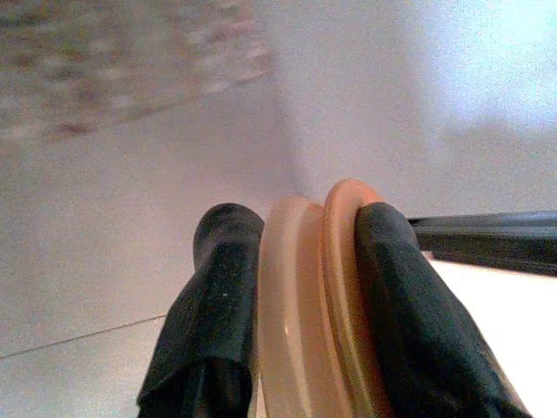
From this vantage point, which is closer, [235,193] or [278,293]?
[278,293]

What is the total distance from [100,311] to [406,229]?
658 mm

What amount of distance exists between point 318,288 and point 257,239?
18mm

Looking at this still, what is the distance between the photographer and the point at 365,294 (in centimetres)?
6.9

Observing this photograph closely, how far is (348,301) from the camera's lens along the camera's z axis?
6.7 centimetres

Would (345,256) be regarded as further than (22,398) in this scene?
No

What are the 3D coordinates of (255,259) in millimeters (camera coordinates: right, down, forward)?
(-5, 10, 73)

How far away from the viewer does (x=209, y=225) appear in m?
0.102

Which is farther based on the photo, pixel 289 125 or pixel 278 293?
pixel 289 125

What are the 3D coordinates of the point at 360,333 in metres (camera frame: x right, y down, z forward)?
(0.014, 0.023, 0.064)

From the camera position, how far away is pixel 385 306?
0.062 metres

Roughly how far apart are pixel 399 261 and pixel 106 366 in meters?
0.693

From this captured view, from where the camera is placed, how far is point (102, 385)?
0.614 m

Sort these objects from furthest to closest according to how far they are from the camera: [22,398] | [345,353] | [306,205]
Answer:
[22,398], [306,205], [345,353]

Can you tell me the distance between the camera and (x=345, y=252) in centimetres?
7.6

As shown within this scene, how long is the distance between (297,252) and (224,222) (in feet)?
0.065

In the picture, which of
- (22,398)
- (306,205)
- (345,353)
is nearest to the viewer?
(345,353)

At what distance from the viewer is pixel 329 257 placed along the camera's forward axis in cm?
7.3

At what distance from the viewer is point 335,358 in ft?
0.207

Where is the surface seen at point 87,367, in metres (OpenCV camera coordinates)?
(-0.337, 0.274, 0.611)

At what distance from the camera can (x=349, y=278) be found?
0.234ft
